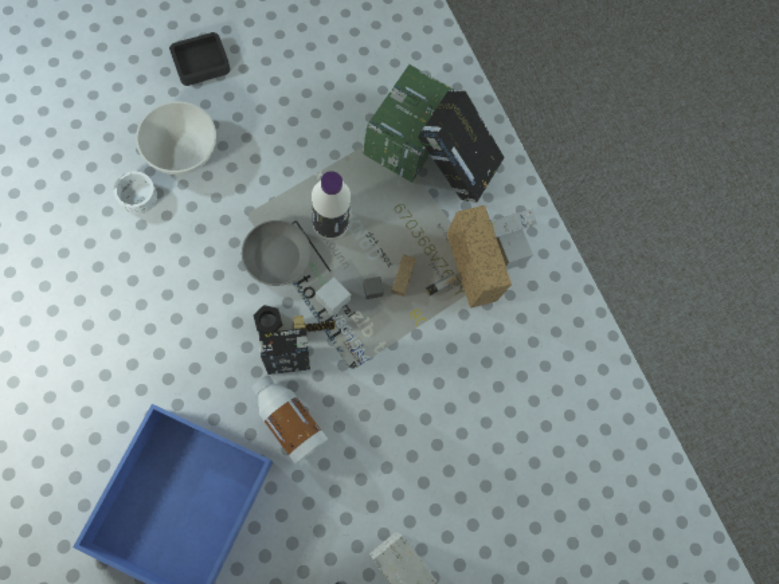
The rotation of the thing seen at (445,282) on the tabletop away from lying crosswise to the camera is 30°.
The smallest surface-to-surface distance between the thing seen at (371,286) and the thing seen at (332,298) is 24 millimetres.
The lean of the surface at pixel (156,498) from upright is 90°.
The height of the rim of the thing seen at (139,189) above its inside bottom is 24 millimetres.
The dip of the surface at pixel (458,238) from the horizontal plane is 89°.
